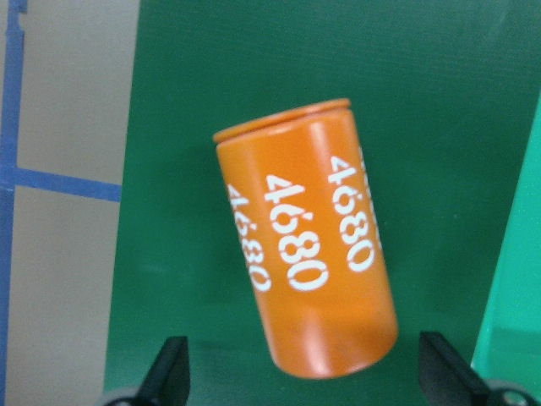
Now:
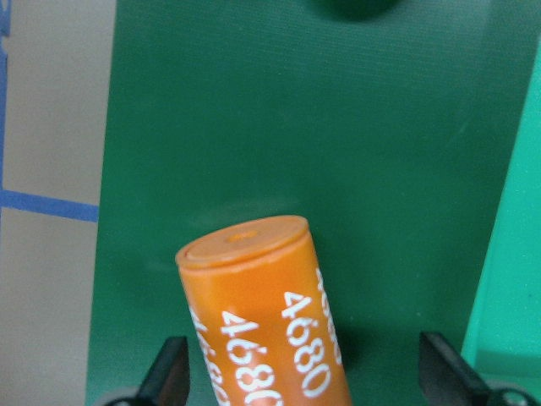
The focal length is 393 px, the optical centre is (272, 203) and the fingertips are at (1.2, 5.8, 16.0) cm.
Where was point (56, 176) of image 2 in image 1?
[73, 152]
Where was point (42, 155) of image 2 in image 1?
[57, 131]
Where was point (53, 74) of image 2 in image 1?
[70, 50]
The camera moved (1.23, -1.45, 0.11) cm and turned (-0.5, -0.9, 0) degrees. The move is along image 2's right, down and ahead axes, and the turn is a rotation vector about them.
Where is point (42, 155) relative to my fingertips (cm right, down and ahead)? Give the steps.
In image 1: (57, 131)
Lens distortion: small
With the camera's turn undone = (57, 131) rotated by (0.5, 0.9, 0) degrees = (65, 128)
Disparity in y = 128 - 155 = -27 px
Pixels from centre = 128 - 203 = -75 px
Depth = (focal length * move down - pixels from centre * move ahead) / disparity = (393 * (-1.45) - (-75) * 0.11) / (-27) = (-569.85 - (-8.25)) / (-27) = -561.6 / (-27) = 20.8 cm
Right of the camera = (x - centre x) * depth / focal length = (42 - 272) * 20.8 / 393 = -12.2 cm
Down from the camera = (y - centre y) * depth / focal length = (155 - 203) * 20.8 / 393 = -2.5 cm
From the fingertips = (right, down, depth) - fingertips = (-12.2, -2.5, 20.8) - (1.2, 5.8, 16.0) = (-13.4, -8.3, 4.8) cm
Between the fingers? no
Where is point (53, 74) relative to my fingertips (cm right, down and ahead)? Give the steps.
In image 1: (70, 50)
Lens distortion: small
With the camera's turn undone = (70, 50) rotated by (0.5, 0.9, 0) degrees = (77, 47)
Disparity in y = 47 - 74 = -27 px
Pixels from centre = 47 - 203 = -156 px
Depth = (focal length * move down - pixels from centre * move ahead) / disparity = (393 * (-1.45) - (-156) * 0.11) / (-27) = (-569.85 - (-17.16)) / (-27) = -552.69 / (-27) = 20.5 cm
Right of the camera = (x - centre x) * depth / focal length = (53 - 272) * 20.5 / 393 = -11.4 cm
Down from the camera = (y - centre y) * depth / focal length = (74 - 203) * 20.5 / 393 = -6.7 cm
From the fingertips = (right, down, depth) - fingertips = (-11.4, -6.7, 20.5) - (1.2, 5.8, 16.0) = (-12.6, -12.5, 4.5) cm
Between the fingers? no
